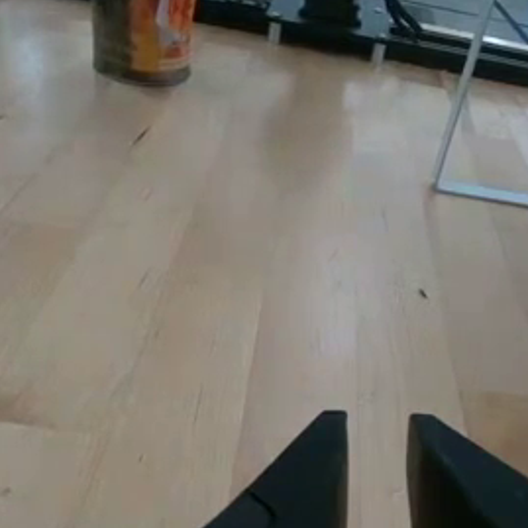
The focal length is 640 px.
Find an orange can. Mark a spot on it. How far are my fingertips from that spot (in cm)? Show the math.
Where the fingertips would meet: at (385, 443), depth ≈ 10.9 cm
Orange can: at (150, 40), depth ≈ 47.3 cm
Forward = object depth − fingertip depth = 47.3 − 10.9 = 36.4 cm
Right of the fingertips ≈ -14.0 cm
Down from the fingertips ≈ -23.8 cm
Distance = √(forward² + right² + down²) = √(36.4² + (-14.0)² + (-23.8)²) = 45.7 cm
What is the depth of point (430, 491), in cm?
8.9
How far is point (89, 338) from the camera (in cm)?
27.2
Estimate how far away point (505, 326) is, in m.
0.334
